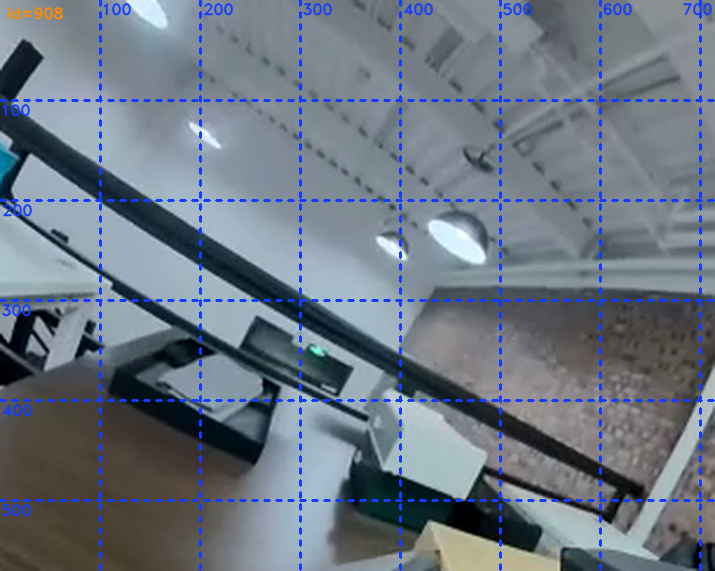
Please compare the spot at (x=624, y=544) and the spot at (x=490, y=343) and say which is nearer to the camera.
the spot at (x=624, y=544)
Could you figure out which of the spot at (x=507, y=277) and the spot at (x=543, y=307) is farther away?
the spot at (x=507, y=277)
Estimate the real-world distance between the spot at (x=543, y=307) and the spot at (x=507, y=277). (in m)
~1.02 m
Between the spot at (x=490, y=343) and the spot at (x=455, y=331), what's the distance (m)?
~1.03 m
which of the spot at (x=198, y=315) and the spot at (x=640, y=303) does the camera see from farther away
the spot at (x=198, y=315)
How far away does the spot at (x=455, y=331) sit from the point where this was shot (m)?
~4.85 m
